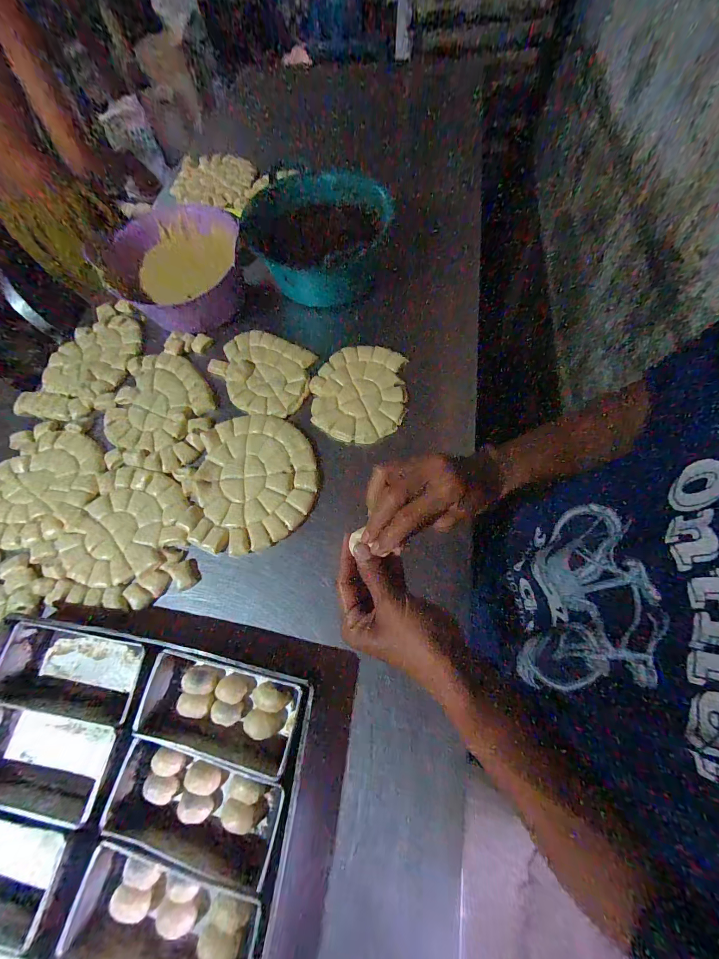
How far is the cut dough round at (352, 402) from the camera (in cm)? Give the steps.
Edges: (359, 345), (359, 446)
Physical size: about 19.0 cm
Size in the image = 446 - 345 = 101 px
Focal length: about 340 px
Depth = focal length * physical size / size in the image = 340 * 19.0 / 101 = 64.0 cm
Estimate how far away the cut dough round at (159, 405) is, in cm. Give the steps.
Edges: (192, 363), (133, 459)
Physical size: about 22.1 cm
Size in the image = sqrt((192 - 133)^2 + (459 - 363)^2) = 113 px
Depth = focal length * physical size / size in the image = 340 * 22.1 / 113 = 66.5 cm
